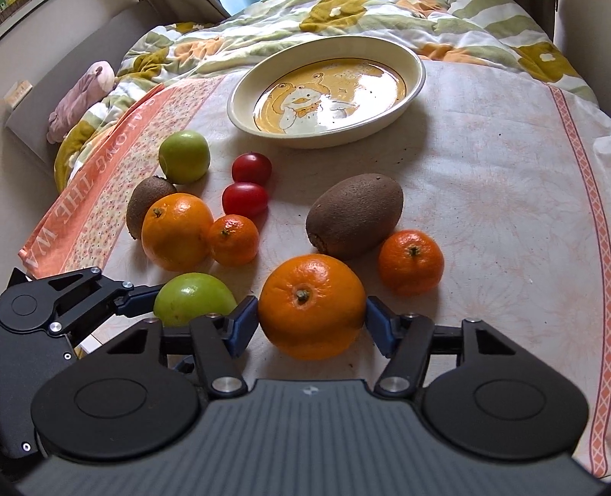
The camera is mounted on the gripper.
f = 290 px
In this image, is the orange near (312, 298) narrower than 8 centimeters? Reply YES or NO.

YES

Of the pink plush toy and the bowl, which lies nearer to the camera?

the bowl

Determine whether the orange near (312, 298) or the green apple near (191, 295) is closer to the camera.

the orange

